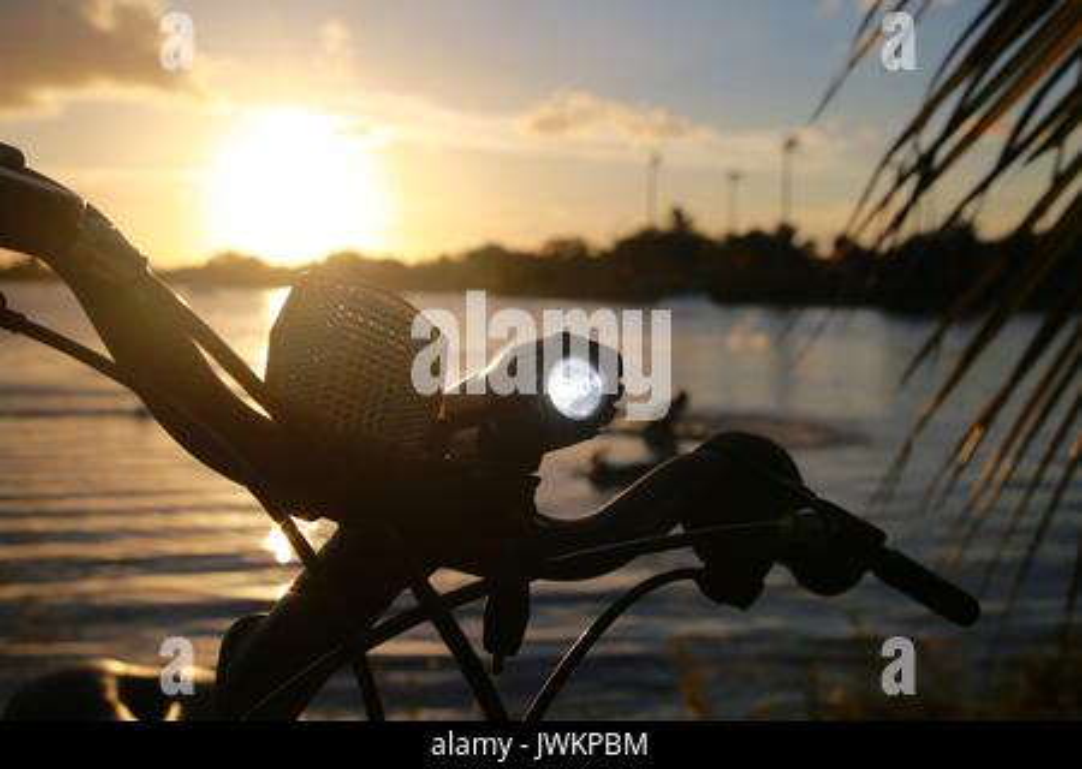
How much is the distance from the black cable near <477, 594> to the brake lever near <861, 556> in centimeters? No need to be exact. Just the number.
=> 19
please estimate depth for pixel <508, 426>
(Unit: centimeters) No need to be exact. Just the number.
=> 89
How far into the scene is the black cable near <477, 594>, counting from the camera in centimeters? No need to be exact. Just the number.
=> 89
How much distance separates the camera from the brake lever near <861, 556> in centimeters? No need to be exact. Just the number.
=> 94
